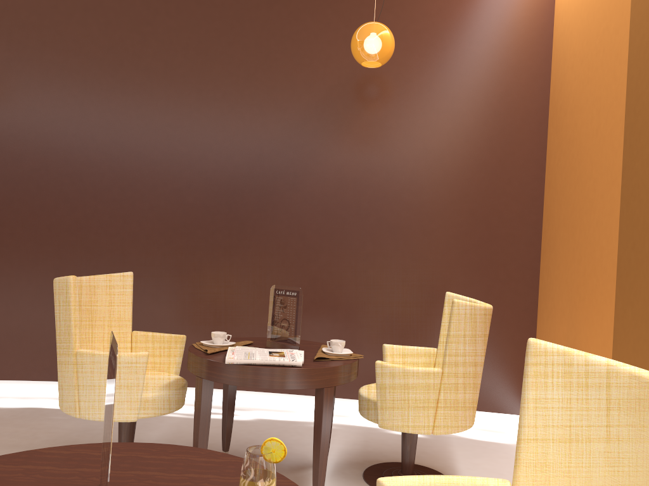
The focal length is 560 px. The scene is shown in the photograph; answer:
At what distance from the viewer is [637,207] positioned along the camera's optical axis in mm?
2474

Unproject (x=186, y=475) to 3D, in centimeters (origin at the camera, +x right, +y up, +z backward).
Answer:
(-31, -52, -124)

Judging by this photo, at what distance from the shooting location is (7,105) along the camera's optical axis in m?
4.22

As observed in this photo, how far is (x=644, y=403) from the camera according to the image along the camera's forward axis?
1148mm

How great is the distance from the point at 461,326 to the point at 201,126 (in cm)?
268

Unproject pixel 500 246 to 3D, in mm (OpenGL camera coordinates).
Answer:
(1318, -26, -4212)

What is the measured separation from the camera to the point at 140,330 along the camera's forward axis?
4337 millimetres

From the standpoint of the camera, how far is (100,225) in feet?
14.2

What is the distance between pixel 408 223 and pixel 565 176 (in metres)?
1.16

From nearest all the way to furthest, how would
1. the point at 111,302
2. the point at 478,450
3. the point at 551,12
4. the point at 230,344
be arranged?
the point at 230,344 → the point at 111,302 → the point at 478,450 → the point at 551,12

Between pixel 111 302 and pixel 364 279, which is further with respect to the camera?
pixel 364 279

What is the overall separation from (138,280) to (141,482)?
10.9 ft

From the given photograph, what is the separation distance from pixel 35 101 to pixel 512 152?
11.9 ft

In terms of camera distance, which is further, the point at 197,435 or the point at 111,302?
the point at 111,302

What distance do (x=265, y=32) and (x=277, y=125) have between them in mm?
743

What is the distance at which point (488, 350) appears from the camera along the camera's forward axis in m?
4.20

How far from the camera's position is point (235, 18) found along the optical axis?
4416 mm

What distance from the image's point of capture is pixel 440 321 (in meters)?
4.25

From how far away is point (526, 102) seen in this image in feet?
13.8

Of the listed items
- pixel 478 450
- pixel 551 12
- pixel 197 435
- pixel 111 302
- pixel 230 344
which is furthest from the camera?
pixel 551 12

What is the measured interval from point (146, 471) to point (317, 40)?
3797 mm

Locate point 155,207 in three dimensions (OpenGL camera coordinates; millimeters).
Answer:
(-1311, 273, -4361)

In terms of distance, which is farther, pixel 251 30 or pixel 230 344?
pixel 251 30
